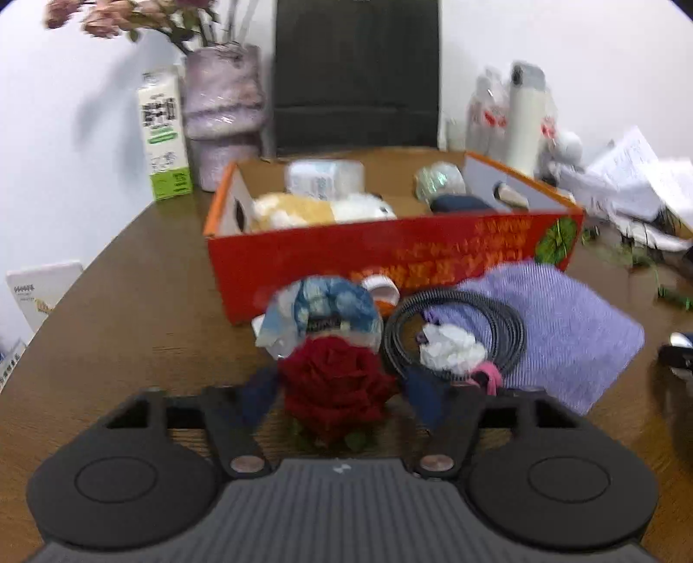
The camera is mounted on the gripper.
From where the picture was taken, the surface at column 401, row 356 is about 18.0 centimeters away.
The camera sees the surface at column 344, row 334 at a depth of 18.8 centimeters.
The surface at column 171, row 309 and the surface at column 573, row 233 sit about 35.4 centimeters from each other.
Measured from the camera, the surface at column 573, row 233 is 23.5 centimeters away.
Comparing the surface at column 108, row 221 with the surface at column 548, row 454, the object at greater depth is the surface at column 108, row 221.
